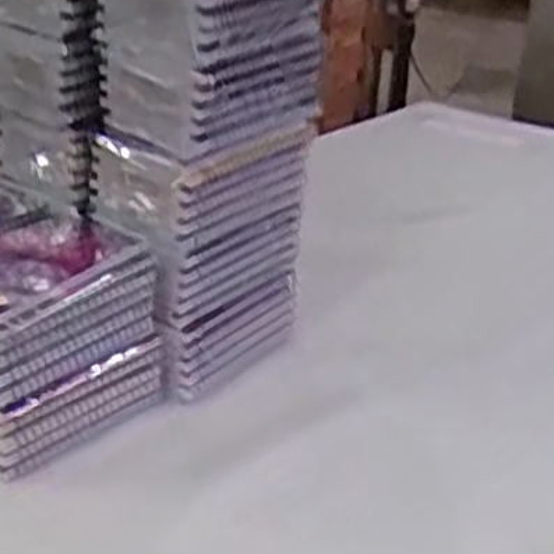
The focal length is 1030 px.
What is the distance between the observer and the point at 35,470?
25.22 inches

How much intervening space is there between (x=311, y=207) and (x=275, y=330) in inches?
19.81

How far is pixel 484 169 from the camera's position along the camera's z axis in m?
1.335

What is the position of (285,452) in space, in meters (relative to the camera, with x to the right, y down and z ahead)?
(0.006, 0.114, 0.668)

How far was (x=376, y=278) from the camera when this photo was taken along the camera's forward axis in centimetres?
93.8

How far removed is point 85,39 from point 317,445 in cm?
31.1

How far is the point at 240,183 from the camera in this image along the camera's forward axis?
0.708m

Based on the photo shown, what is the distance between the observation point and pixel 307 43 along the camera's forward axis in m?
0.719

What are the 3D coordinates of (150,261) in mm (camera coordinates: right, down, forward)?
(-83, -10, 670)

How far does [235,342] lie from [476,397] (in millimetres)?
177

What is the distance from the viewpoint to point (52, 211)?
2.427 feet

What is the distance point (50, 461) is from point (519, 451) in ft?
0.964

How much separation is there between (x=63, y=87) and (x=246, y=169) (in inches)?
5.29

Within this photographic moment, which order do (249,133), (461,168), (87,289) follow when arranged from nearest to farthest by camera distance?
(87,289) → (249,133) → (461,168)

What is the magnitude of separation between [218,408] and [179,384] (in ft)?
0.113

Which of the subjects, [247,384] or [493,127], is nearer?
[247,384]

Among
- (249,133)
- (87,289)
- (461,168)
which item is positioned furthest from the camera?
(461,168)

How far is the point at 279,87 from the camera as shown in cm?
70.1

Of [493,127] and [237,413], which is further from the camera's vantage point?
[493,127]

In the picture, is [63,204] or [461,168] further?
[461,168]

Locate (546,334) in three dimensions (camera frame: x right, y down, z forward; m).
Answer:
(0.195, 0.042, 0.767)

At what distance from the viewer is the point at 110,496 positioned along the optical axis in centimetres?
61.0

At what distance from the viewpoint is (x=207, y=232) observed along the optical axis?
2.276ft
